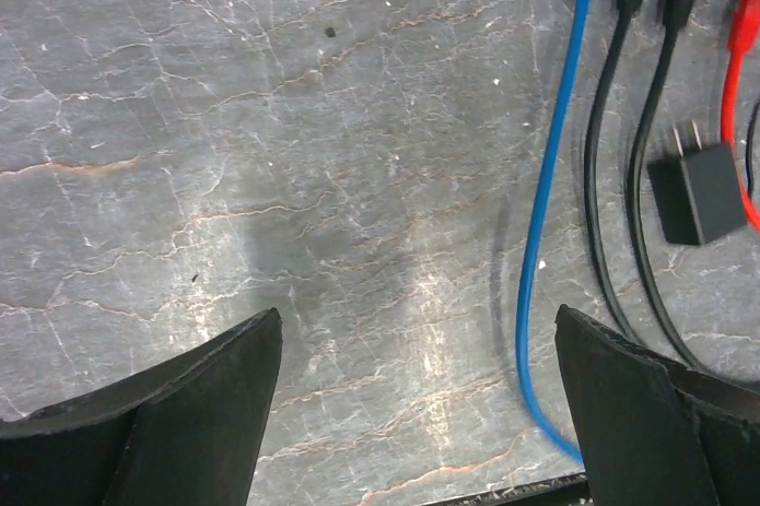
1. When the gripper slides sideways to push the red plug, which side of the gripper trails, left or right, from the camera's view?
left
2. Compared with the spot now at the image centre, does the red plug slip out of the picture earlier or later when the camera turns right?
later
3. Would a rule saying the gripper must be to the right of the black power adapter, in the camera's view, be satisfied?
no
